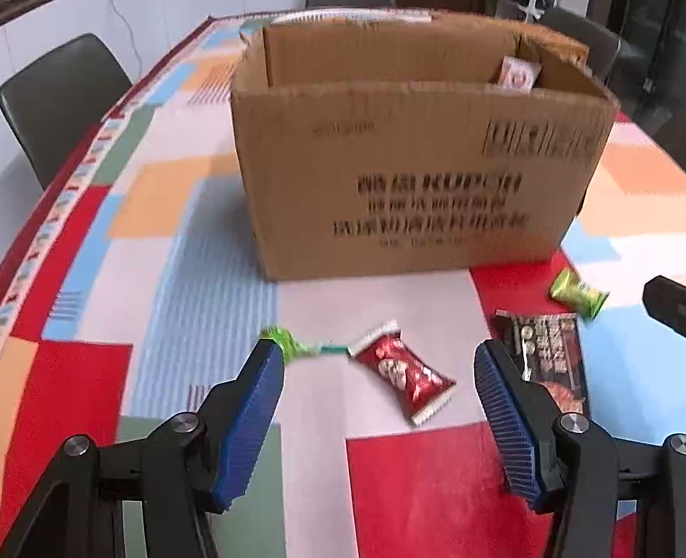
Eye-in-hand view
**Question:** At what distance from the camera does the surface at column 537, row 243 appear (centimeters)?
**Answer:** 26.7 centimeters

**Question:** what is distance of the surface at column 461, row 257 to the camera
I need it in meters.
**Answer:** 0.274 meters

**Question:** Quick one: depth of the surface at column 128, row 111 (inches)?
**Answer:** 18.7 inches

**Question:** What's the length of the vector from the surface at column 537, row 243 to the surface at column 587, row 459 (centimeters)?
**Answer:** 23.6 centimeters

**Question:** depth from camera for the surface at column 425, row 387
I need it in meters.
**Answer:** 0.213 meters

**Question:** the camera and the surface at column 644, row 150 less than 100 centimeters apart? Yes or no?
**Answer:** Yes

